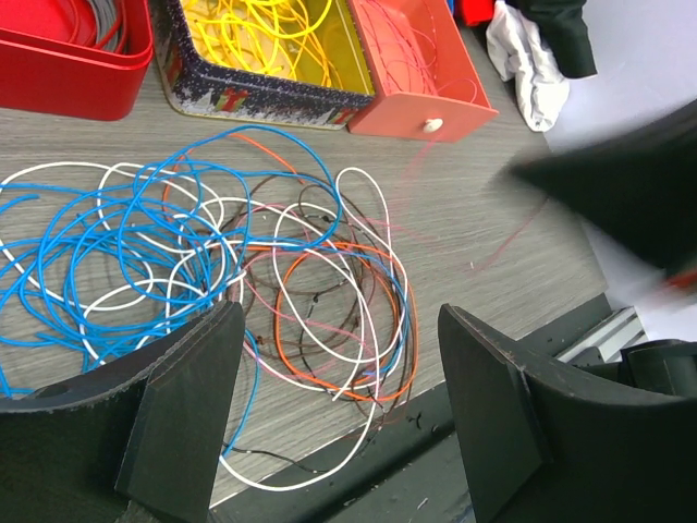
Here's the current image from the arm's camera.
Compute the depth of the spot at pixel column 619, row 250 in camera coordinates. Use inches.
That's 7.5 in.

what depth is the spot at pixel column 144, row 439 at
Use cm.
It's roughly 7.6 cm from the lens.

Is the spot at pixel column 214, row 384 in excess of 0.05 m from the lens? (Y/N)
Y

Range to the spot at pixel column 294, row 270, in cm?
Around 32.8 cm.

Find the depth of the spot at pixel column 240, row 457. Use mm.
That's 259 mm.

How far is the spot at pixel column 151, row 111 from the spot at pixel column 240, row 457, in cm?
Approximately 24.0 cm.

